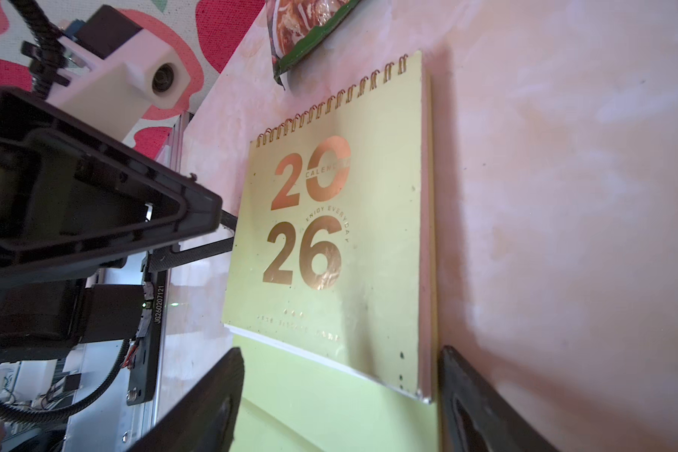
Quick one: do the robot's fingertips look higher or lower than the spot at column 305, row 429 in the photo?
higher
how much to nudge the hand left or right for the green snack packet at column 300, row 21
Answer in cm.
left: 3.0
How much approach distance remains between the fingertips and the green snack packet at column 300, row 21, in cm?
16.8
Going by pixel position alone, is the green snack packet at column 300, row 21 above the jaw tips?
yes
